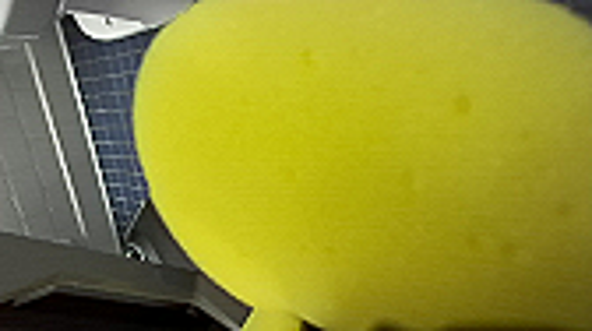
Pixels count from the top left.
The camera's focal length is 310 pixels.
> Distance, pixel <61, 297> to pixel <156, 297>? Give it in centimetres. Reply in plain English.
~7.5 cm
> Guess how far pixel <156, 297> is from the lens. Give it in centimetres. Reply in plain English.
Roughly 28.9 cm from the viewpoint.
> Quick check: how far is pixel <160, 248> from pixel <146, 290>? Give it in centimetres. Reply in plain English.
Estimated: 27.2 cm.
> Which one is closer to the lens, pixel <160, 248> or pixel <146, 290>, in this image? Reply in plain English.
Looks like pixel <146, 290>.
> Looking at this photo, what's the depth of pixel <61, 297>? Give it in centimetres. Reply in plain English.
Somewhere near 25.4 cm.
